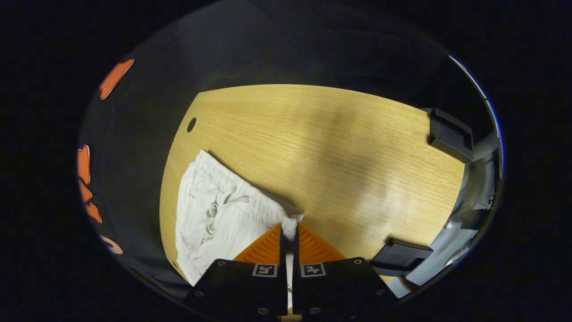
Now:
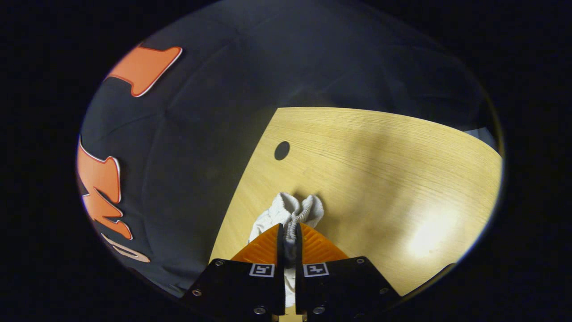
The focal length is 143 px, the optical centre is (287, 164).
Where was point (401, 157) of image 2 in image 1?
[247, 111]
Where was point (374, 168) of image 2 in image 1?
[232, 120]
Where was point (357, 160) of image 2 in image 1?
[226, 118]
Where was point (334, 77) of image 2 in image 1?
[248, 65]
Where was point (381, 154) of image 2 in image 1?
[238, 112]
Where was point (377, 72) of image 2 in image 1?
[289, 57]
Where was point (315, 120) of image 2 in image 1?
[216, 99]
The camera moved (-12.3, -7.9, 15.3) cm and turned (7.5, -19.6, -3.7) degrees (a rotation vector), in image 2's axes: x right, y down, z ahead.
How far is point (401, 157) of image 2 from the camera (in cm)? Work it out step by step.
Match in image 1: (247, 111)
Lens distortion: too large to triangulate
Depth by eye ≈ 13.9 cm
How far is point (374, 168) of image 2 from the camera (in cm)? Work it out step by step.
Match in image 1: (232, 120)
Lens distortion: too large to triangulate
Depth by eye ≈ 16.0 cm
